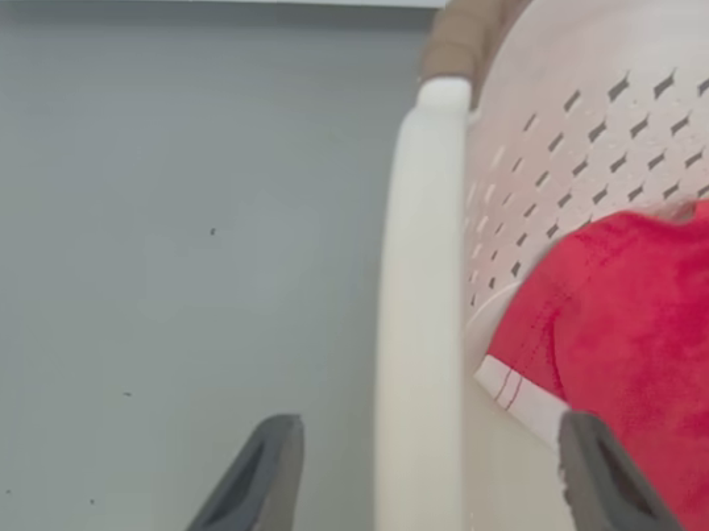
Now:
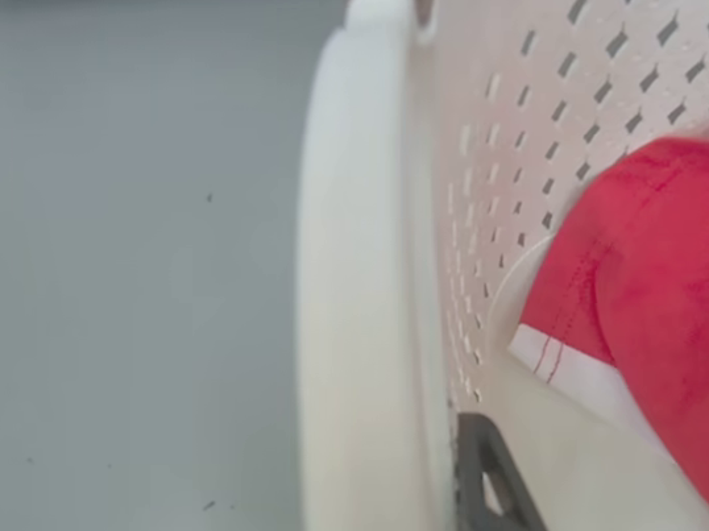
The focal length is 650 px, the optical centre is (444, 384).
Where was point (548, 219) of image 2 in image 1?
[517, 268]
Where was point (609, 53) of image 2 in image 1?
[590, 138]
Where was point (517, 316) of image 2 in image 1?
[484, 349]
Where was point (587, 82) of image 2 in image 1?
[568, 159]
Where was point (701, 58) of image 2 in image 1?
[662, 152]
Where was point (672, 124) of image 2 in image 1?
[631, 201]
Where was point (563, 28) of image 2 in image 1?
[558, 114]
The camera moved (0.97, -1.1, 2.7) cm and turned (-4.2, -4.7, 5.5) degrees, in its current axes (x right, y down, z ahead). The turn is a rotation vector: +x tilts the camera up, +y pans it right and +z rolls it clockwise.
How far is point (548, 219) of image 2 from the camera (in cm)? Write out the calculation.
Same point in image 1: (517, 268)
Lens distortion: small
Without the rotation = (517, 268) rotated by (4.2, 4.7, -5.5) degrees = (559, 207)
Shift in y = 207 - 219 = -12 px
Pixels from centre = 207 - 384 = -177 px
Depth = (focal length × move down - pixels from centre × move ahead) / shift = (650 × (-1.1) - (-177) × 2.7) / (-12) = (-715 - (-477.9)) / (-12) = -237.1 / (-12) = 19.8 cm
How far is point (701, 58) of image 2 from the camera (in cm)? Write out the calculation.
Same point in image 1: (662, 152)
Lens distortion: small
Without the rotation = (662, 152) rotated by (4.2, 4.7, -5.5) degrees = (704, 65)
Shift in y = 65 - 58 = 7 px, too small to triangulate
Estimated depth ≈ 17.1 cm
